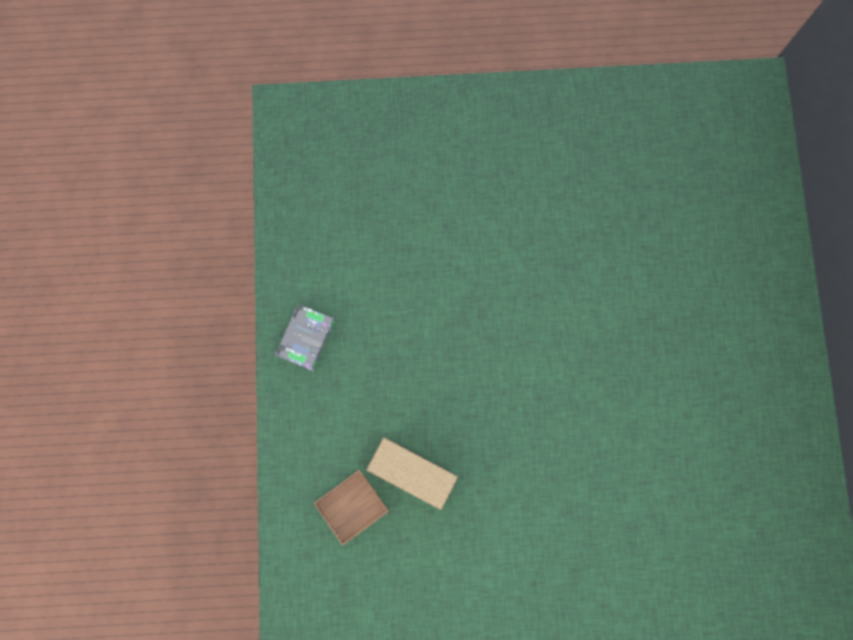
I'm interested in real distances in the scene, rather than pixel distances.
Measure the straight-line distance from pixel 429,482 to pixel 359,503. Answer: about 10 cm
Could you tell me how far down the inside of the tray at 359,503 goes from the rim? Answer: about 1 cm
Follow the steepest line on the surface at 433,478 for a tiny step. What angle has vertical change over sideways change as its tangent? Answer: about 0 degrees
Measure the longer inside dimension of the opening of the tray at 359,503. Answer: about 6 cm
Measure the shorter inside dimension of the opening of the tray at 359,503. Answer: about 6 cm
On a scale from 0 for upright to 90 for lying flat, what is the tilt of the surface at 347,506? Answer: about 90 degrees
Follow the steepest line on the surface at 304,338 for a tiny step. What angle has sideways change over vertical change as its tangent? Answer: about 90 degrees
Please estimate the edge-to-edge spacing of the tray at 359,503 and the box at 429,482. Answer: about 1 cm
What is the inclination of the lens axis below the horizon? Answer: about 79 degrees
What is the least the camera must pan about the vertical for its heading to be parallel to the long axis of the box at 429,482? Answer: about 60 degrees
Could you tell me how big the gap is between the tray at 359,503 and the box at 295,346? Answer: about 14 cm
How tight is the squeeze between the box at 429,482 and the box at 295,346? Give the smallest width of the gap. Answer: about 13 cm
